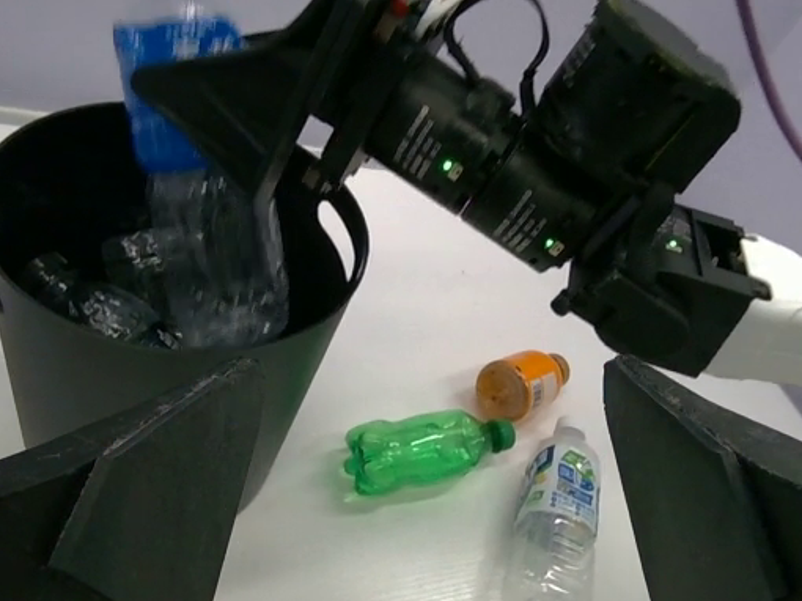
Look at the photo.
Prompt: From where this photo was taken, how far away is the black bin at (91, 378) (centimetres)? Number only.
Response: 28.6

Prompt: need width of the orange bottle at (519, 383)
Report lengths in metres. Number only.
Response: 0.093

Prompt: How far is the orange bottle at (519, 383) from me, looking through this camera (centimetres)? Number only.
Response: 59.0

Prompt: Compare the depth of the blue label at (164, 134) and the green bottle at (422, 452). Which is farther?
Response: green bottle

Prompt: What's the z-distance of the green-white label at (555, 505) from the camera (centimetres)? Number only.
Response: 51.8

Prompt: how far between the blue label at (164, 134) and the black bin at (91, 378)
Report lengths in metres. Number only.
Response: 0.121

